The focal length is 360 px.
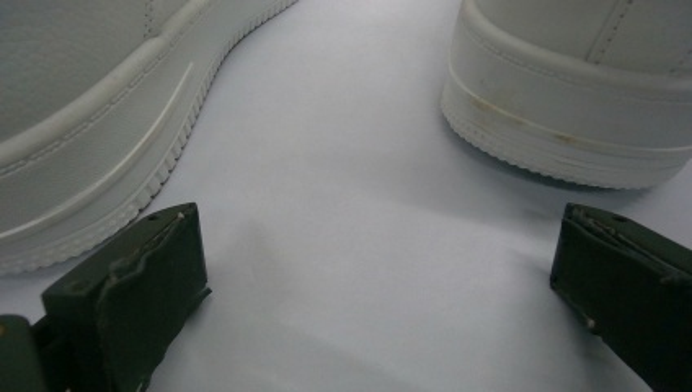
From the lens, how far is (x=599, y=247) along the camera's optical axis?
0.078 m

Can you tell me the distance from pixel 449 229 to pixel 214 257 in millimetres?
89

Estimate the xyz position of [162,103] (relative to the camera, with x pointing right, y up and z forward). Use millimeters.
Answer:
(-77, 39, 148)

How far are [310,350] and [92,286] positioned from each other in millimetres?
69

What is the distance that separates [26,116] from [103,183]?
0.103ft

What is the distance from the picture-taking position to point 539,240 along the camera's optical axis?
0.133 meters

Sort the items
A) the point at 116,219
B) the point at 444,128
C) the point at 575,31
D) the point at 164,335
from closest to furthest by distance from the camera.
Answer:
the point at 164,335 < the point at 575,31 < the point at 116,219 < the point at 444,128

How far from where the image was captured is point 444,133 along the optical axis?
0.169m

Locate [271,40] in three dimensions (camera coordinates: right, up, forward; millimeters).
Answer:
(-45, 96, 219)

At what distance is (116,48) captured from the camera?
119 millimetres

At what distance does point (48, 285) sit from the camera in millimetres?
125

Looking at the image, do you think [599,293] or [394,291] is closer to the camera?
[599,293]

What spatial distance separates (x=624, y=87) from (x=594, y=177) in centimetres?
3.7

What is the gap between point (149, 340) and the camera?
0.228 ft

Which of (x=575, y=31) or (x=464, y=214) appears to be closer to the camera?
(x=575, y=31)

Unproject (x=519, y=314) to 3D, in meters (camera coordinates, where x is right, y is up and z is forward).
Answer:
(0.057, -0.039, 0.116)

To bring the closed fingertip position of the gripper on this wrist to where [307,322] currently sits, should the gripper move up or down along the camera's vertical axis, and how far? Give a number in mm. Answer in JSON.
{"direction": "down", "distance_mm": 35}

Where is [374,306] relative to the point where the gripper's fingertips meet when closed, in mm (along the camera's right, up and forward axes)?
(1, -30, 6)

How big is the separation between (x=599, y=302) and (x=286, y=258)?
0.306 ft

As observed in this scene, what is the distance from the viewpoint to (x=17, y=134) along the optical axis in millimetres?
97

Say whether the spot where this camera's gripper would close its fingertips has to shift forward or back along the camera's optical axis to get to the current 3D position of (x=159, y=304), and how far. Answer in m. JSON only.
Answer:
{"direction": "back", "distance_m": 0.040}

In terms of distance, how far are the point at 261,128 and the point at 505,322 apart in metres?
0.131

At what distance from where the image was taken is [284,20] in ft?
0.765

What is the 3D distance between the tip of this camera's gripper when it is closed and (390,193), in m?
0.037

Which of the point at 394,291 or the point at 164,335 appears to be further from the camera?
the point at 394,291

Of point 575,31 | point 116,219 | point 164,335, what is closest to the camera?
point 164,335

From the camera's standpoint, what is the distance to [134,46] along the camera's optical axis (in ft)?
0.421
